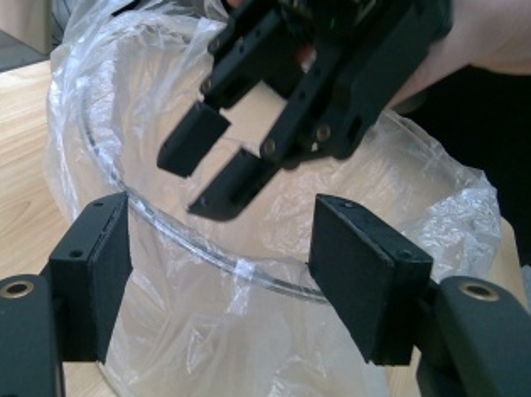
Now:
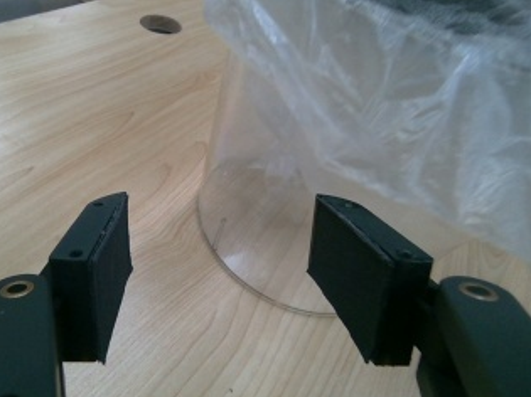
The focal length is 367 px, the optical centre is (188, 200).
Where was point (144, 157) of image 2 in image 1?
[35, 255]
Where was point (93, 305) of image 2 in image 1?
on the gripper
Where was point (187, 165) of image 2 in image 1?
hidden
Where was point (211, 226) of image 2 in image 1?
hidden
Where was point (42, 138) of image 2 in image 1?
out of view
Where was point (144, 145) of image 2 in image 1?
[37, 240]
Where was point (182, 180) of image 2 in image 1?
hidden
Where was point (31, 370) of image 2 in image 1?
on the gripper
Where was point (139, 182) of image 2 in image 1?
hidden
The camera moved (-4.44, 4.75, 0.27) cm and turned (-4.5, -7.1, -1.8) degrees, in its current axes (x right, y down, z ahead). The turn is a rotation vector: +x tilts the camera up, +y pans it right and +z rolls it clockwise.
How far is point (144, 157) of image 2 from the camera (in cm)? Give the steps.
In image 1: (35, 255)
Lens distortion: small
Corrected for the turn = (35, 255) rotated by (4.5, 7.1, 1.8) degrees = (86, 220)
Shift in y = 220 − 157 = 63 px
Pixels from centre = 220 − 200 = 20 px
Depth = (focal length × move down − pixels from centre × move ahead) ÷ shift = (367 × 4.75 − 20 × 0.27) ÷ 63 = (1743.25 − 5.4) ÷ 63 = 1737.85 ÷ 63 = 27.6 cm
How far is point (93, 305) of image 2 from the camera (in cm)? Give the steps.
In image 1: it moves with the camera, so can't triangulate
Estimated depth ≈ 7.2 cm
